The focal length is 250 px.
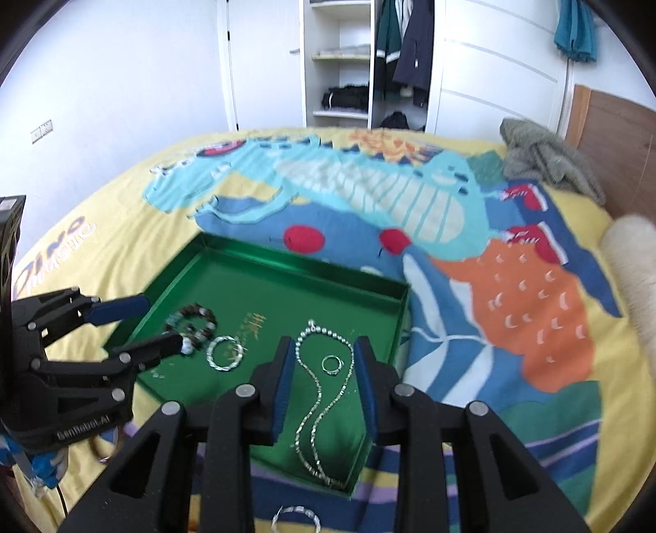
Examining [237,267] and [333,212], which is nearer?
[237,267]

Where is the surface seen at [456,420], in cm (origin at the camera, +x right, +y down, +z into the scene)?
(4.1, 4.5, 6.0)

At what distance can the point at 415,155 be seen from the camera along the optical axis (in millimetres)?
634

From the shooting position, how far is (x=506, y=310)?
24.4 centimetres

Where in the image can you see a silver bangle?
(224, 352)

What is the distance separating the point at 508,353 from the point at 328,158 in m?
0.580

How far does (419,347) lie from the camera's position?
23.6cm

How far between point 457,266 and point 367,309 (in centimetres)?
14.6

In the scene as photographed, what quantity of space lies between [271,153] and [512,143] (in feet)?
2.241

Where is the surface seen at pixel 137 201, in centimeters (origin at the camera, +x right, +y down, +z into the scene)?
(-48.9, -19.4, 50.3)

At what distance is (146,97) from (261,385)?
2.191m

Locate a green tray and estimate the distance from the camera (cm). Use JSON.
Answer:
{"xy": [172, 282], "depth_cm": 30.3}

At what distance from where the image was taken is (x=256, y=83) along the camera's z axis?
1692 millimetres

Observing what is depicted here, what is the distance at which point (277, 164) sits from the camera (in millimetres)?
578

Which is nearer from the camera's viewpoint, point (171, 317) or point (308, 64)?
point (171, 317)

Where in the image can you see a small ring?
(331, 364)

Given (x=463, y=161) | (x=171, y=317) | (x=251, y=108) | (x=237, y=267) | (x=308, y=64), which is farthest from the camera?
(x=251, y=108)

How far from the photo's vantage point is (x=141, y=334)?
25.0 cm

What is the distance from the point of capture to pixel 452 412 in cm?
6.4

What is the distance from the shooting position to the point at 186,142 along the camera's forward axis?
96.4 centimetres

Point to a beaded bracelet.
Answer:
(192, 320)

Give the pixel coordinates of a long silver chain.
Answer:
(323, 393)
